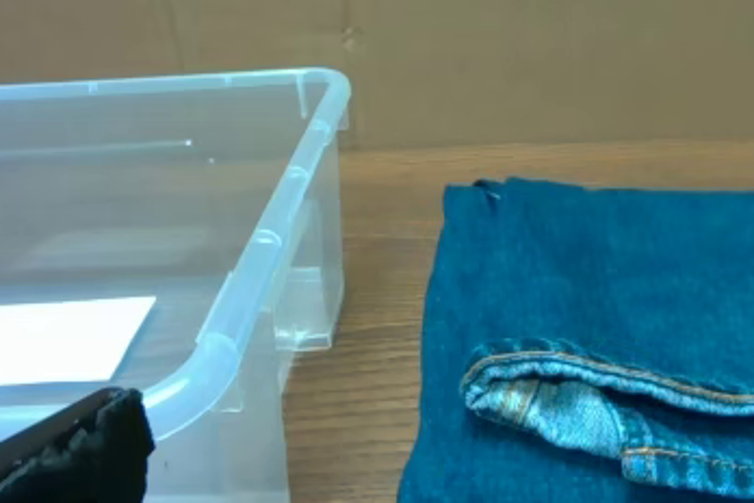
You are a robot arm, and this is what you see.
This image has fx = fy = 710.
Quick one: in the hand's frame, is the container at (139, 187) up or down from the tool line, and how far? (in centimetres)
down by 11.8 centimetres
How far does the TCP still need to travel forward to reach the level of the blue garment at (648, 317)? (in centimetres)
20.2 centimetres
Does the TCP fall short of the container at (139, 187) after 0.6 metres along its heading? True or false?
false
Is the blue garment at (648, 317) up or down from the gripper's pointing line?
down
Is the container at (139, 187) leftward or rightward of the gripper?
left
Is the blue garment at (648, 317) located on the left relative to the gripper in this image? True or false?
false
